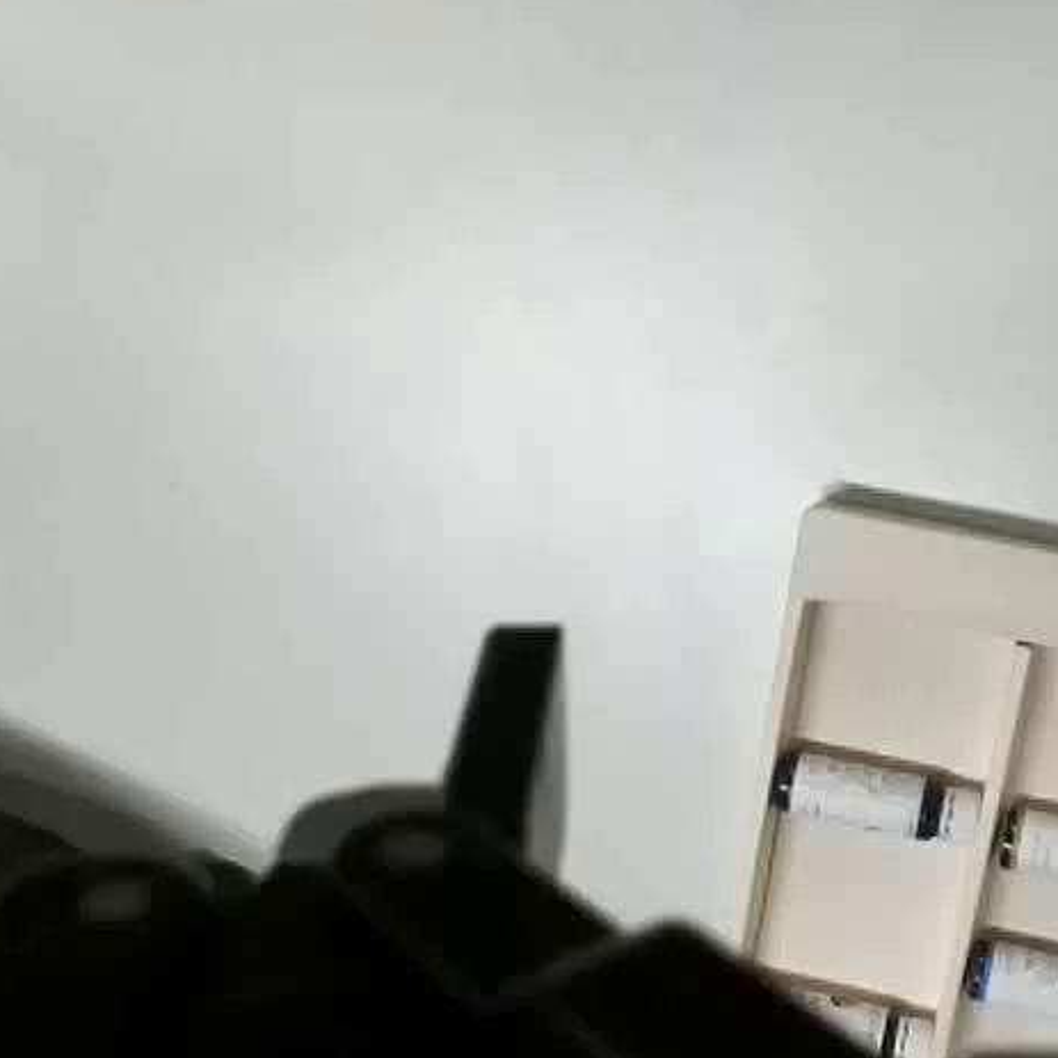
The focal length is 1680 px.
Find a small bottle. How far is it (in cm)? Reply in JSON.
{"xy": [837, 789], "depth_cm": 66.1}
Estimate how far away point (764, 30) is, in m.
0.630
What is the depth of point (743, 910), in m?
0.683
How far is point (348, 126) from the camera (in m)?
0.674
